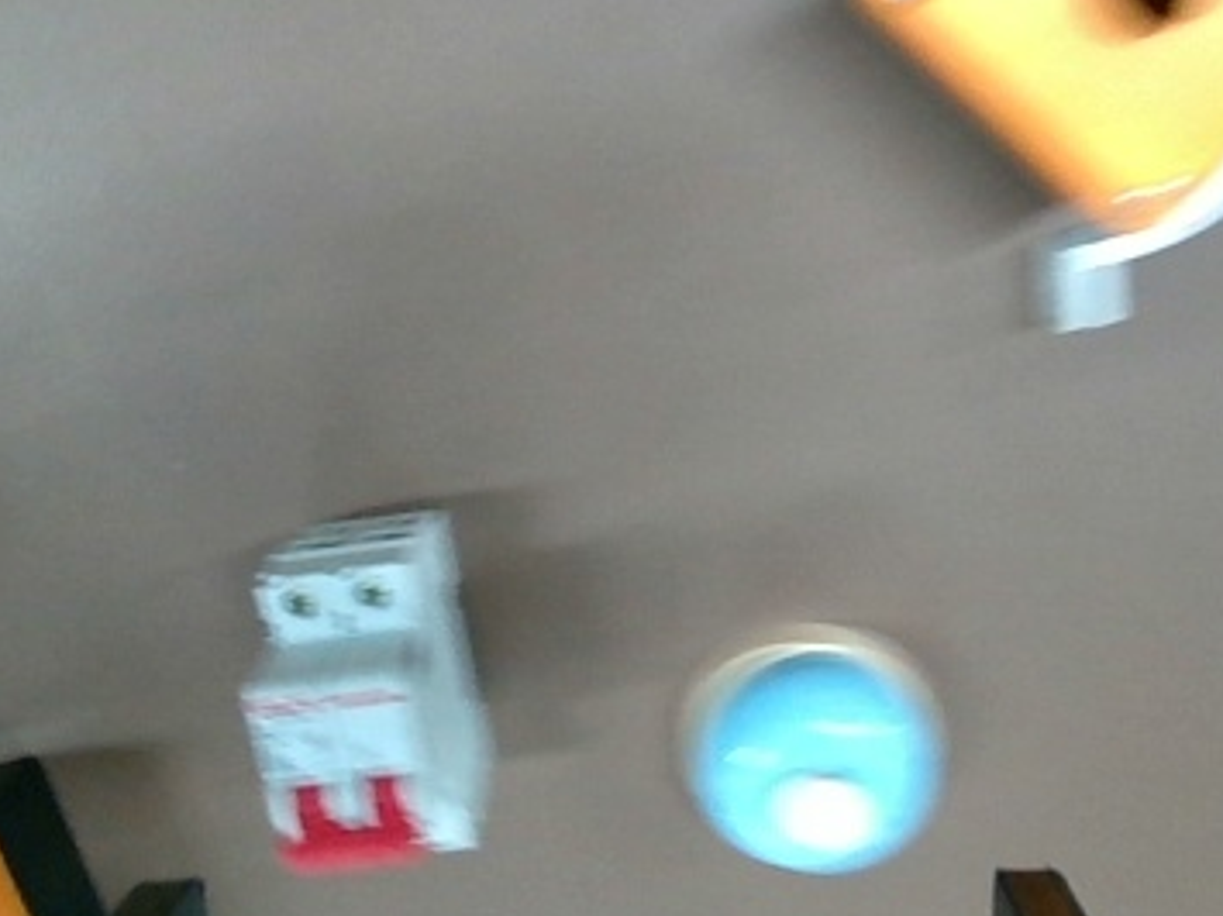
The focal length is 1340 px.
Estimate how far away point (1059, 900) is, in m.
0.139
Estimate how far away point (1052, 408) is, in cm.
34.5
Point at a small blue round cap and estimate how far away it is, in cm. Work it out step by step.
Position in the image: (811, 748)
Opposite edges: (766, 641), (866, 868)
Size in the image = √((866 - 766)² + (868 - 641)²) = 248 px
Actual size ≈ 6.3 cm
Distance from the camera = focal length · actual size / size in the image = 1340 · 6.3 / 248 = 34.0 cm
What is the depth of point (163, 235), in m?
0.332
